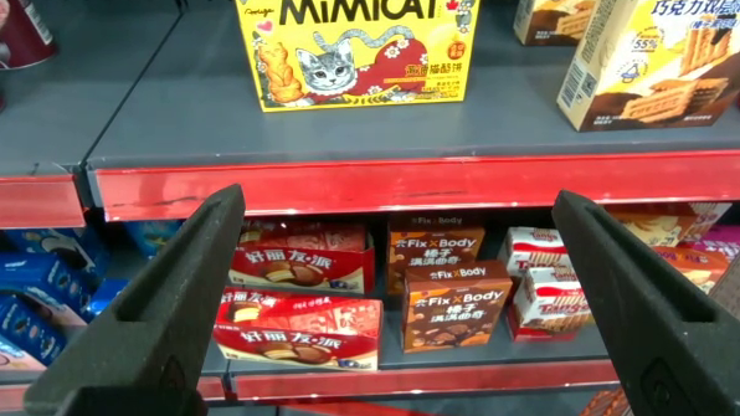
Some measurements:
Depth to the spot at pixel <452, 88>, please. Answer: 37.0 cm
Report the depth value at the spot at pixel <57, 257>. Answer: 60.3 cm
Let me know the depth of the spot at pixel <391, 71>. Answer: 34.6 cm
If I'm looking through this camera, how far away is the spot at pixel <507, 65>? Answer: 43.9 cm
